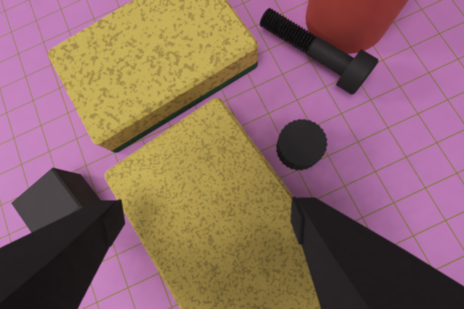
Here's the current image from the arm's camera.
The sponge at [151, 65] - right of the hand or not? Reply YES or NO.
NO
What is the fingertip distance to the cap at [301, 144], in metres?
0.070
To point the jaws dead-on at the bolt at [322, 51], how much should they move horizontally and vertically in the gripper frame, in metres? Count right and down as positive.
0.060, -0.058
Estimate the sideways and vertical offset of the sponge at [214, 216] from the gripper's line of sight. Answer in metres. Positive means right and down.
0.002, 0.016
